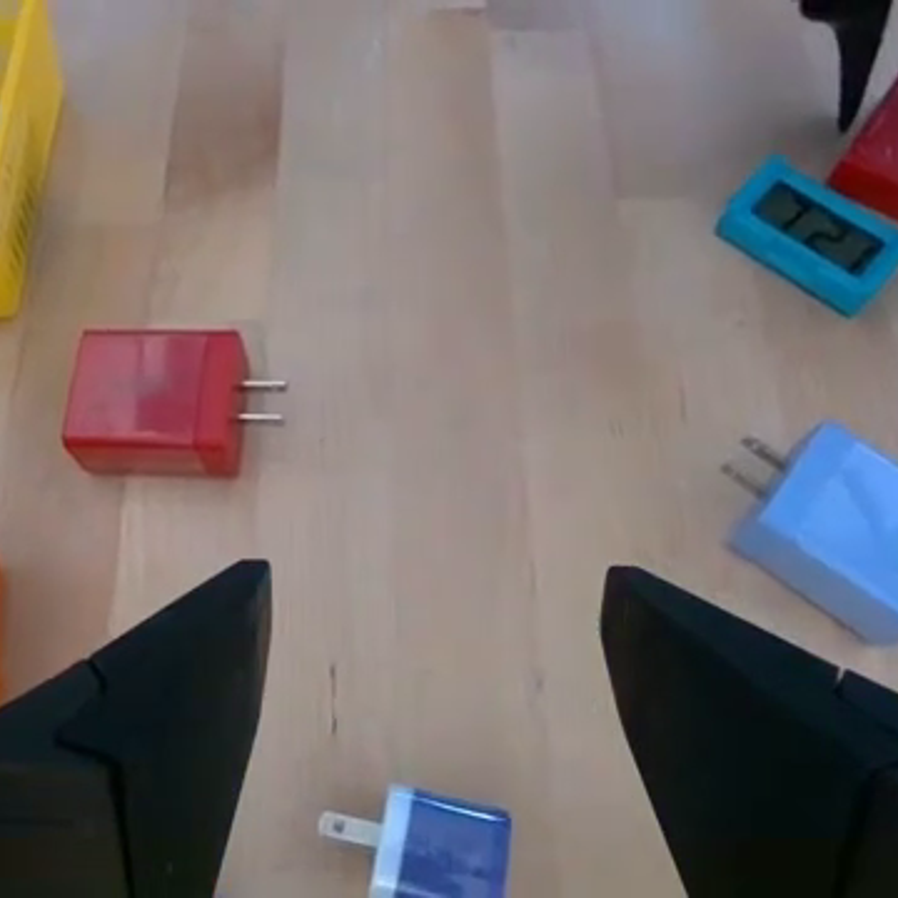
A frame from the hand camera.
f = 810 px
With 0.05 metres more along my pointing direction, would I still be short of the blue charger?
[A] No
[B] Yes
[B] Yes
Tell me whether the blue charger is above or below the gripper axis in the wrist view, and how far.
[A] 0.11 metres down
[B] 0.11 metres up
[A] 0.11 metres down
